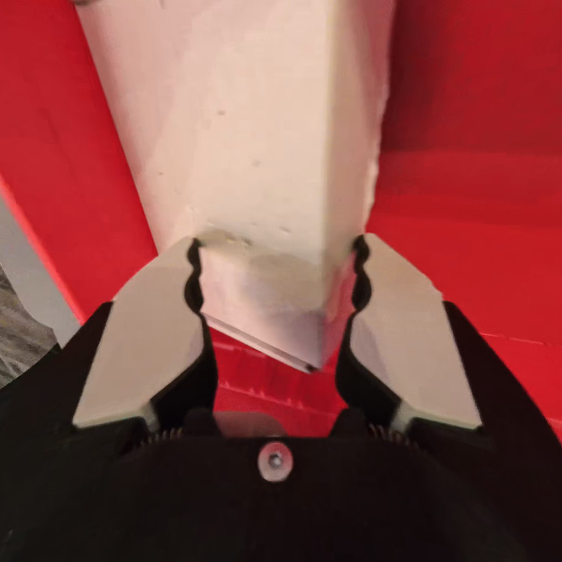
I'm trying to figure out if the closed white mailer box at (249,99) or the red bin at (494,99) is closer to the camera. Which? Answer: closed white mailer box
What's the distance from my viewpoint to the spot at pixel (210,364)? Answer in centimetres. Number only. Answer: 7.6
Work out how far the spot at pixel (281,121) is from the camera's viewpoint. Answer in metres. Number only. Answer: 0.089
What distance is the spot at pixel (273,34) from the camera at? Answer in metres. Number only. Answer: 0.076
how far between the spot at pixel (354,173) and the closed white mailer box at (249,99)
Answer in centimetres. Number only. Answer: 4.5
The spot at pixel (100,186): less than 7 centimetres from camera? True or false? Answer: False
